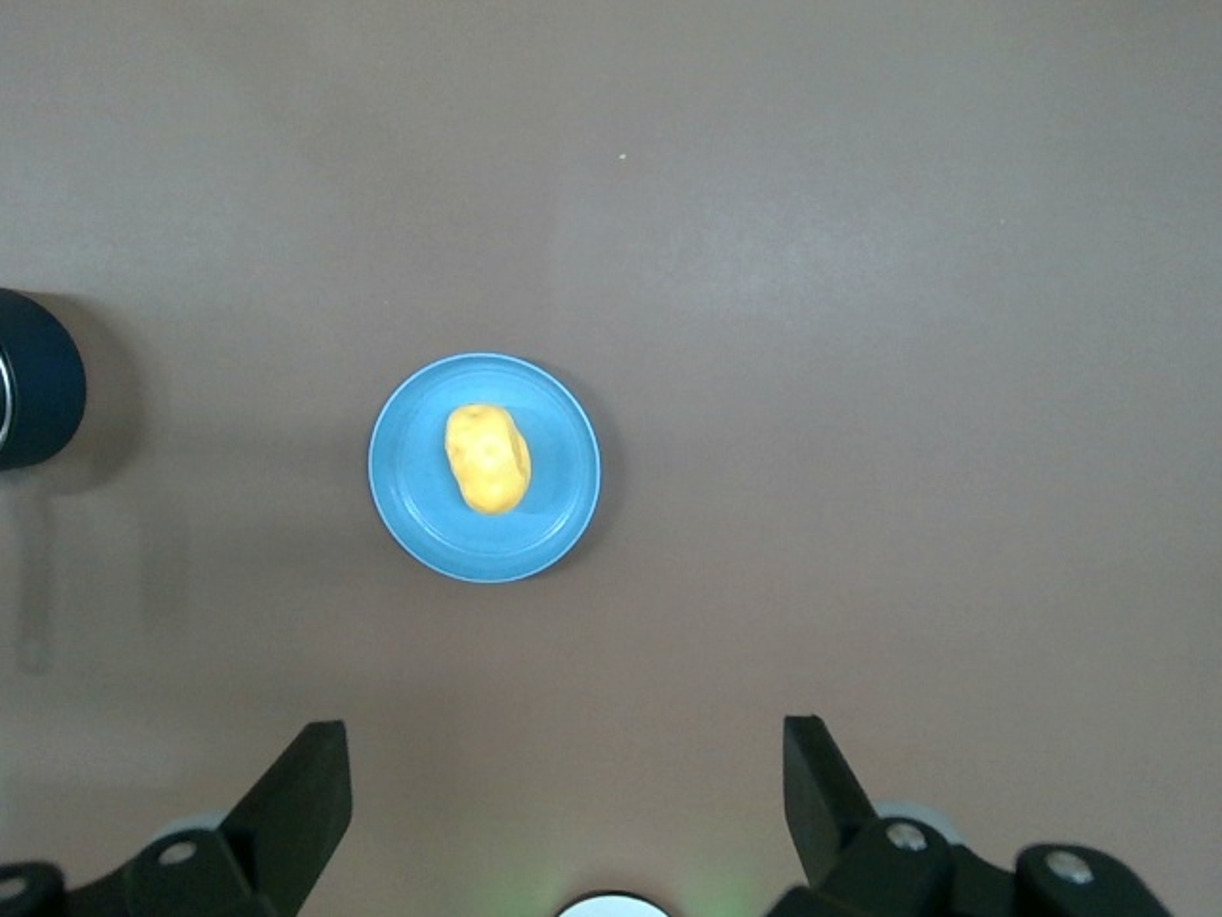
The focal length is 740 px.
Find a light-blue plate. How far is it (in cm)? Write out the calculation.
Position in the image: (468, 545)
Endpoints: (369, 468), (600, 468)
Span in the image = 600 - 369 = 231 px
Actual span ≈ 19.8 cm
Depth = focal length × actual span / span in the image = 740 × 19.8 / 231 = 63.4 cm
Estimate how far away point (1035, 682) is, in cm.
66.2
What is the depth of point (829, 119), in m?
0.592
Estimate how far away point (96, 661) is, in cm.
69.5
